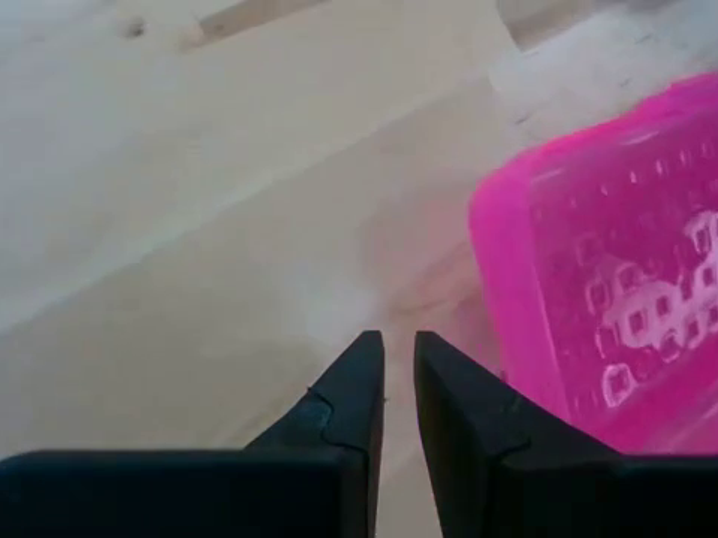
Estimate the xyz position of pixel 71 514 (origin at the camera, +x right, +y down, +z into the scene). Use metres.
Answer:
(-0.021, 0.018, 0.035)

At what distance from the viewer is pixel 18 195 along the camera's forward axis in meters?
0.11

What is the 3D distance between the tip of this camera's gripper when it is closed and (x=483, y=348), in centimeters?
6.0

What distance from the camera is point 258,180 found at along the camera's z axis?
138mm

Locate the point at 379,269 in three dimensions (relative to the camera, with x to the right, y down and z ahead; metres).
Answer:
(0.006, 0.000, 0.151)

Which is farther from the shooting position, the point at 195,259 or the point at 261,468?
the point at 195,259

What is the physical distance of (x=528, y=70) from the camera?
7.47 inches

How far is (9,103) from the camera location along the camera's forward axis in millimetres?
116

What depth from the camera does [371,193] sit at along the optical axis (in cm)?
15.3

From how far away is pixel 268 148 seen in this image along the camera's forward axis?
0.14 metres

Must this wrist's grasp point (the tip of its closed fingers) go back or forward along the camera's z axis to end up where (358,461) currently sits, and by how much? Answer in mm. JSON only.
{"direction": "back", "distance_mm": 54}

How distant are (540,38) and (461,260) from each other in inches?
4.08

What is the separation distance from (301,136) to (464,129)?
0.06 meters

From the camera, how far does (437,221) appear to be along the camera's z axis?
0.533 ft

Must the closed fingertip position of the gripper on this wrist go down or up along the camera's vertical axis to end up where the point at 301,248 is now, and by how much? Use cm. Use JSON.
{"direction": "up", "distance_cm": 2.6}

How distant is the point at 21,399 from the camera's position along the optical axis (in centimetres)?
10.9

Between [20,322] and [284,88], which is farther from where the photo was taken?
[284,88]

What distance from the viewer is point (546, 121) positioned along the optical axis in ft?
0.63

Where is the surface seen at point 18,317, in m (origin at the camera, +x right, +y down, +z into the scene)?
(-0.078, 0.011, 0.110)

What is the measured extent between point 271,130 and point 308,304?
52mm

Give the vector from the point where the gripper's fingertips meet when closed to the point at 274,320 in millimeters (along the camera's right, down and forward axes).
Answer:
(-34, -6, 26)

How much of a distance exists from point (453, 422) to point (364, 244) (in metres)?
0.08

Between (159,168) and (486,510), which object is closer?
(486,510)

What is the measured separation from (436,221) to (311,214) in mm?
44

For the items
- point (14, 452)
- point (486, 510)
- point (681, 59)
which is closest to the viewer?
point (486, 510)

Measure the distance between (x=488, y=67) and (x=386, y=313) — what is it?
0.10 metres

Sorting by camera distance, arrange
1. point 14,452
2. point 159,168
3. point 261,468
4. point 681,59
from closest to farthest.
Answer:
point 261,468, point 14,452, point 159,168, point 681,59
